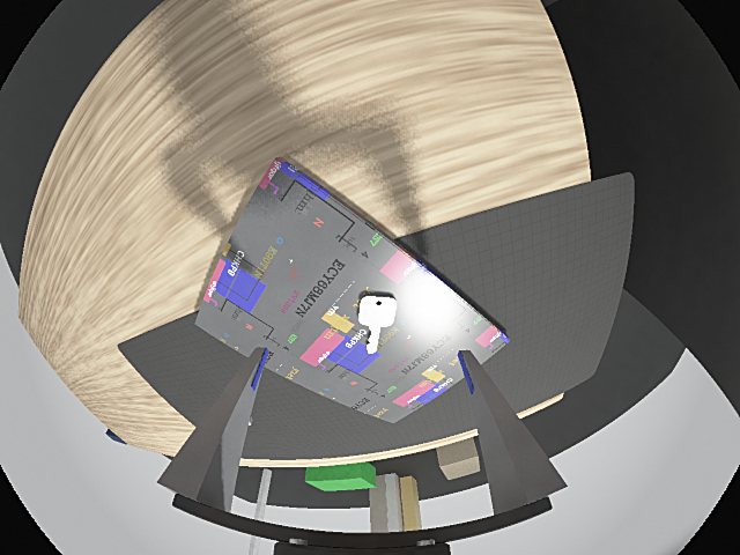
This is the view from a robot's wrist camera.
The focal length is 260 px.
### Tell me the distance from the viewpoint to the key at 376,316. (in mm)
approx. 173 mm

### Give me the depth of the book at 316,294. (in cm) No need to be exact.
approx. 17 cm

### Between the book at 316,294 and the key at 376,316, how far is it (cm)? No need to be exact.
approx. 4 cm

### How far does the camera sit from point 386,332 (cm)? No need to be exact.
approx. 19 cm

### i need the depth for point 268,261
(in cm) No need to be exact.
approx. 16 cm

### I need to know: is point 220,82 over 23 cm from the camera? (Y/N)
N

